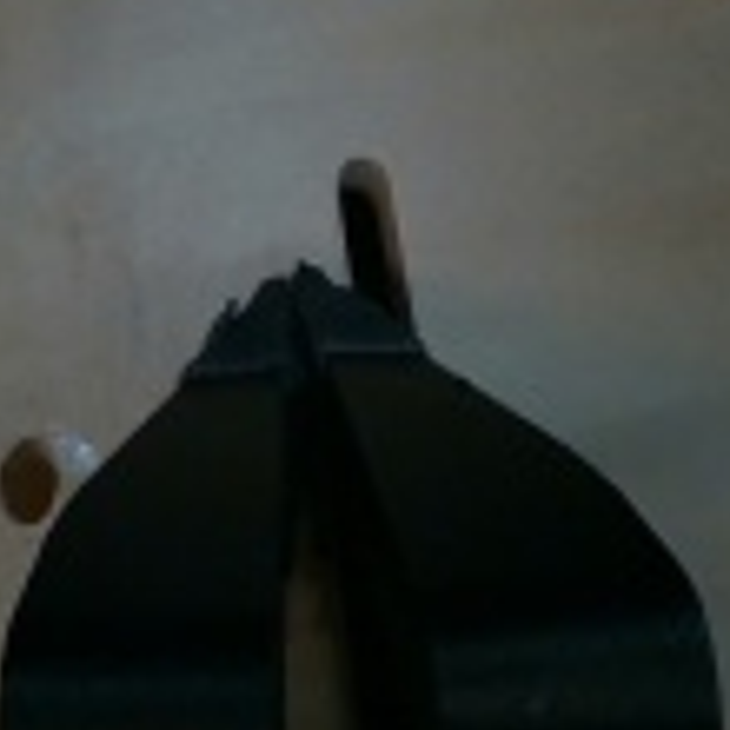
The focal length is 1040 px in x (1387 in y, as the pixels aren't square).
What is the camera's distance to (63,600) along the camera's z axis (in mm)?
76

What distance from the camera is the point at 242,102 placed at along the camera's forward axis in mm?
145

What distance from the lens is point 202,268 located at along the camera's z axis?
0.139m

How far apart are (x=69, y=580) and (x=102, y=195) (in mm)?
69

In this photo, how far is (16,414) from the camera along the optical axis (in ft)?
0.432

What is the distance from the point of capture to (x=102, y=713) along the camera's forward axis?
0.234 feet

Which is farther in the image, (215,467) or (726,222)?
(726,222)

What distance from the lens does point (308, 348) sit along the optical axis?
0.396ft

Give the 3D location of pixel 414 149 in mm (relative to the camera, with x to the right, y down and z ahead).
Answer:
(7, -23, 148)

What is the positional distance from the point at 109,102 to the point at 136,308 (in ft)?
0.075

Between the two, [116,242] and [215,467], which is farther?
[116,242]

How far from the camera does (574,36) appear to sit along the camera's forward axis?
0.155m

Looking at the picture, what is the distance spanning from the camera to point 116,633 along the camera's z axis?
0.243 ft

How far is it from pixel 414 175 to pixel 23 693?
3.53 inches

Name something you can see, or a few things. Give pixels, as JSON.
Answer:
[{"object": "wooden box", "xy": [394, 36]}]

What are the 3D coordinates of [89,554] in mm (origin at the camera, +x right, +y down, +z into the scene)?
(-22, 11, 81)
